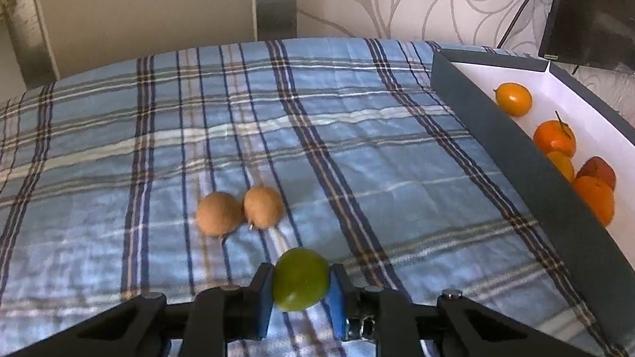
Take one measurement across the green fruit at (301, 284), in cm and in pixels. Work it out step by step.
Real size: about 2.5 cm
Opposite edges: (301, 247), (301, 310)
Size in the image = 310 - 247 = 63 px
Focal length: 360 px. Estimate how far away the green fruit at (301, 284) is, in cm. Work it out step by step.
Depth = focal length * real size / size in the image = 360 * 2.5 / 63 = 14.3 cm
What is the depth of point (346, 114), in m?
0.292
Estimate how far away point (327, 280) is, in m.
0.134
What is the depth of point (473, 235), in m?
0.194
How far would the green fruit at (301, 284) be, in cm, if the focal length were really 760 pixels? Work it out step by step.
Depth = focal length * real size / size in the image = 760 * 2.5 / 63 = 30.2 cm
